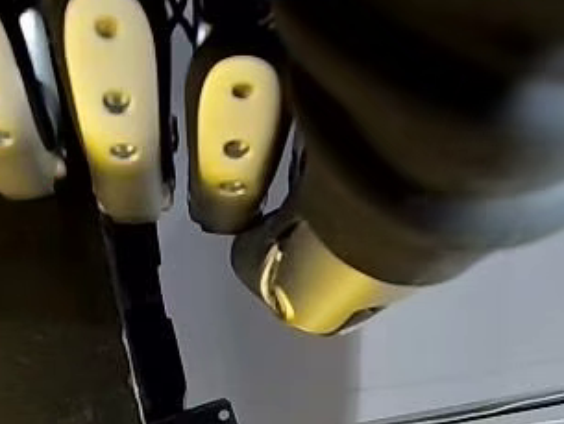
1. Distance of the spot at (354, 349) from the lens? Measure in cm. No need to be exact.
approximately 79cm
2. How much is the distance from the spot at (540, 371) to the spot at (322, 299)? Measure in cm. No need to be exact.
approximately 90cm
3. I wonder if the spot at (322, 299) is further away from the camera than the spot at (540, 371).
no
